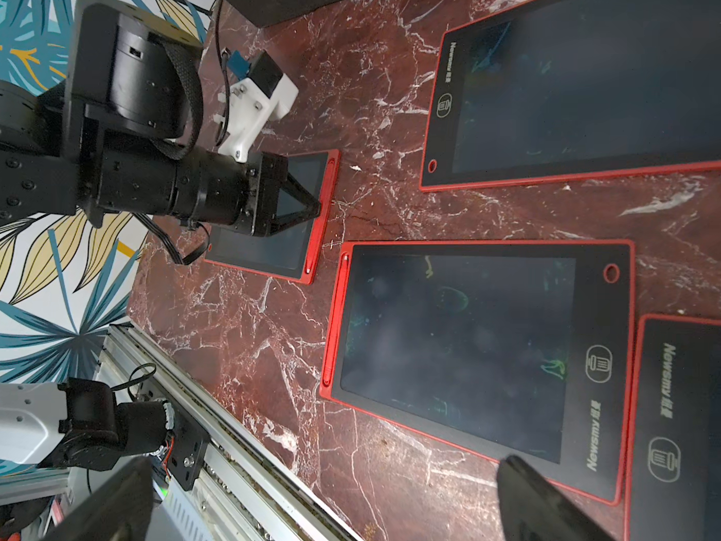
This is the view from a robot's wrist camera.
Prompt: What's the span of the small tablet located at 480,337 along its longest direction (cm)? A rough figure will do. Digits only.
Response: 22

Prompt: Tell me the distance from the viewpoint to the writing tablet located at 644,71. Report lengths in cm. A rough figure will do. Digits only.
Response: 22

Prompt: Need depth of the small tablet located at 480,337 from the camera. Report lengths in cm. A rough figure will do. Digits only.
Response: 25

